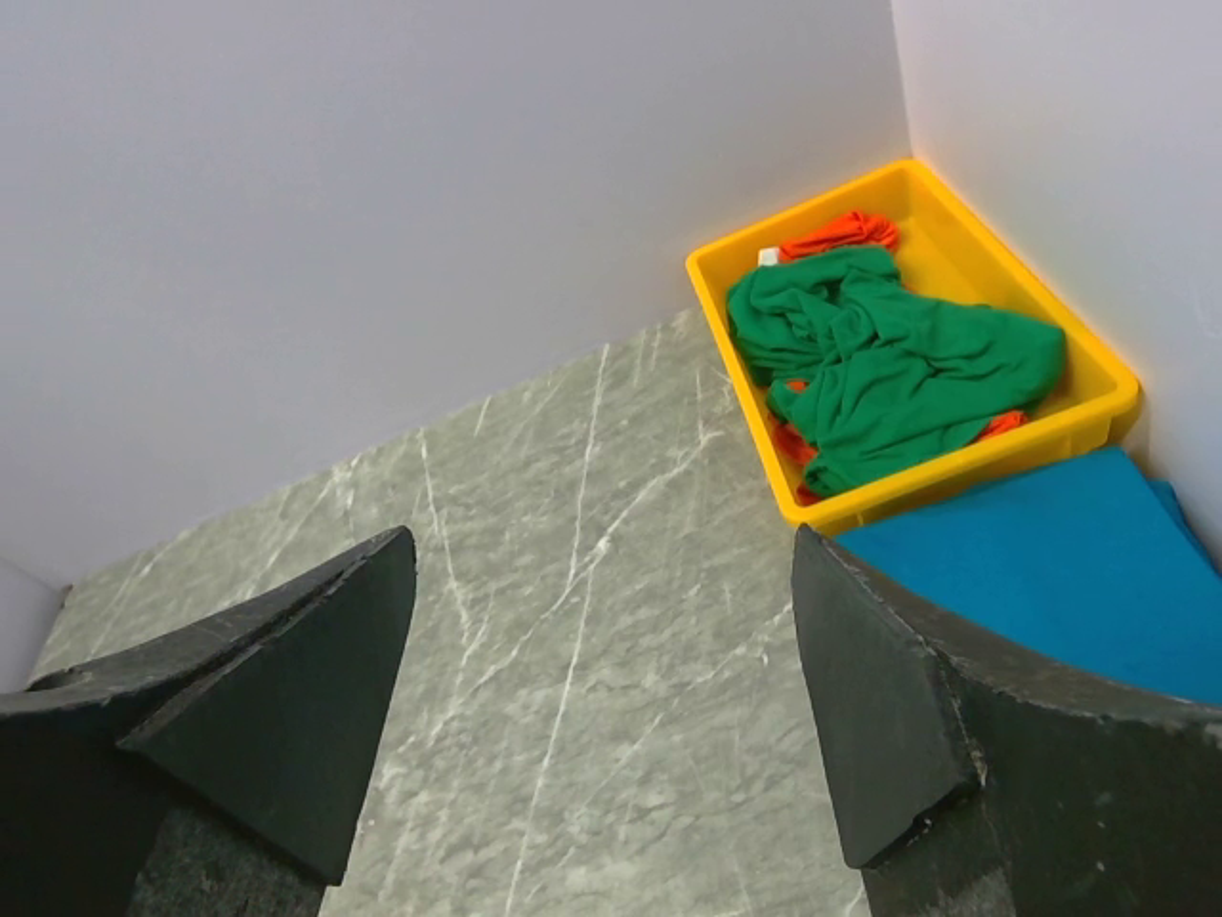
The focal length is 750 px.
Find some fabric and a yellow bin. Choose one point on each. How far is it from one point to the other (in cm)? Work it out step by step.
Fabric: pixel (854, 228), depth ≈ 74.8 cm
Yellow bin: pixel (951, 258), depth ≈ 70.1 cm
Difference across the image ≈ 8.8 cm
Depth difference = 74.8 - 70.1 = 4.7 cm
Total distance = √(difference across the image² + depth difference²) = √(8.8² + 4.7²) = 10.0 cm
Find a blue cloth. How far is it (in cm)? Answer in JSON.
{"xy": [1066, 554], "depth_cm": 47.5}
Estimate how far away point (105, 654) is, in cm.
85.8
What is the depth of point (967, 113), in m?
0.594
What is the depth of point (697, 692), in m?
0.543
